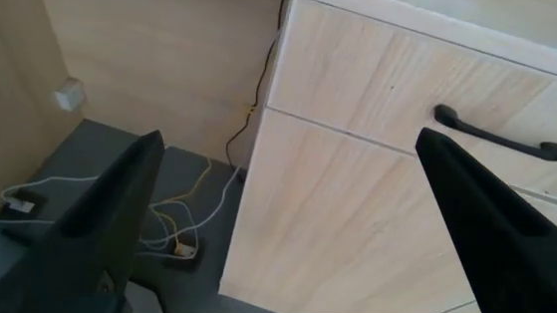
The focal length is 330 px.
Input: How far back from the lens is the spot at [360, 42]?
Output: That's 292 millimeters.
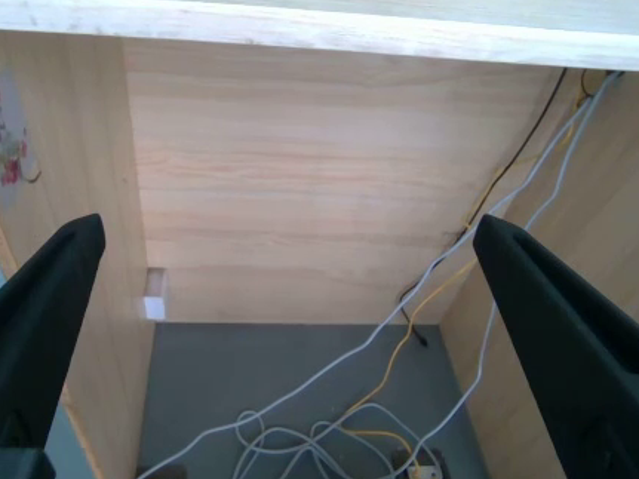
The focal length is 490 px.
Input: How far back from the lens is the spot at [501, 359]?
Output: That's 1094 millimeters.
